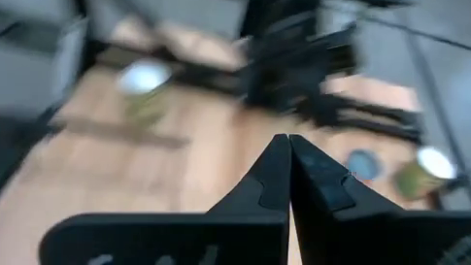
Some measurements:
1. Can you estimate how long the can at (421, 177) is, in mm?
113 mm
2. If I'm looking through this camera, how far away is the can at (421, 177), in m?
0.57 m
